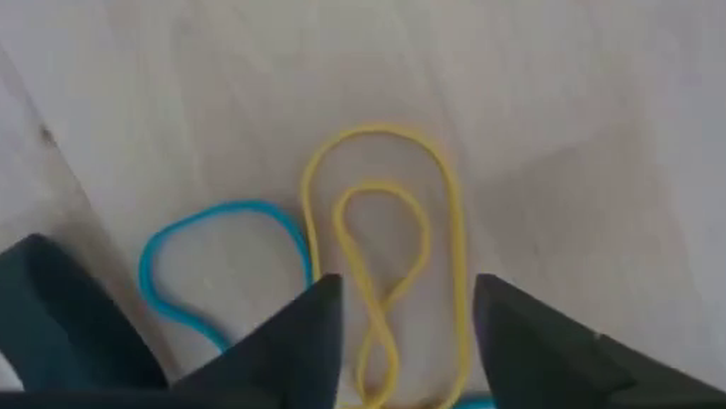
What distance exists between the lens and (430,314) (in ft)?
0.415

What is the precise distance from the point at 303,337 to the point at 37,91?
9.8 centimetres

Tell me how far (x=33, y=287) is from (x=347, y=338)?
3.09 inches

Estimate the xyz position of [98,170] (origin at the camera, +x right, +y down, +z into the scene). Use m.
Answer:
(-0.068, -0.009, 0.117)

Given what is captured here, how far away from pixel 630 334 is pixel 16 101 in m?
0.175

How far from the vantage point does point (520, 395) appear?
74mm

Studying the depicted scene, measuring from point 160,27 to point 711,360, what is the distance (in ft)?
0.573

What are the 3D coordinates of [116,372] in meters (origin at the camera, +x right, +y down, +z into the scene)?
(-0.062, 0.042, 0.113)

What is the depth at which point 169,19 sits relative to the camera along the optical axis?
0.110m

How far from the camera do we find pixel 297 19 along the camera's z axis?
111mm

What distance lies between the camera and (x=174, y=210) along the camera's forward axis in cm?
11.9

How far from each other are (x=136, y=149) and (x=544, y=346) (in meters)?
0.104

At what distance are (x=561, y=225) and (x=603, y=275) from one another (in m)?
0.019

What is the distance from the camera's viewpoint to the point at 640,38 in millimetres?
114

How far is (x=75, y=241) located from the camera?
4.73 inches

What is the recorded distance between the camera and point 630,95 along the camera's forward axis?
0.382 feet

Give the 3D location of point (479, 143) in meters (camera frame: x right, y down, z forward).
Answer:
(0.030, -0.016, 0.118)

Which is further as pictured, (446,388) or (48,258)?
(446,388)

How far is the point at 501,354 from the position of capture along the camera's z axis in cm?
8.0
